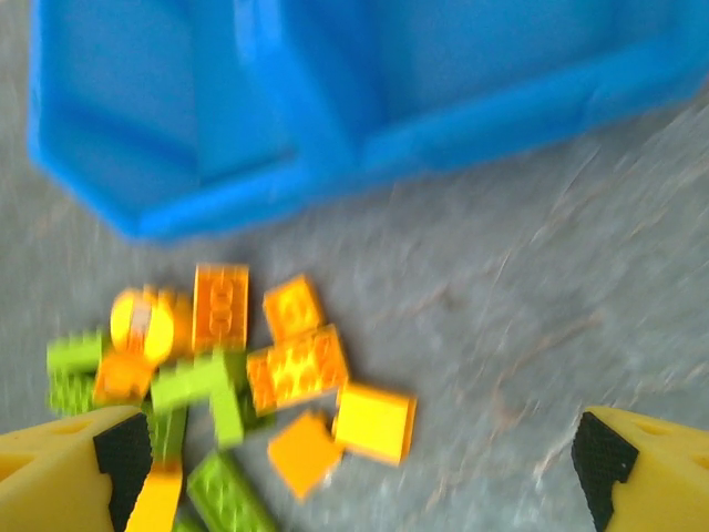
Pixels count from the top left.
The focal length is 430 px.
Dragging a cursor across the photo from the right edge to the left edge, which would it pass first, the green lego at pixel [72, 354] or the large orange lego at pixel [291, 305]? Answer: the large orange lego
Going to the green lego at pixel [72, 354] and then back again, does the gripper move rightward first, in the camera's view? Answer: no
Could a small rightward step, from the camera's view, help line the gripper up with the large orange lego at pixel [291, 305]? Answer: no
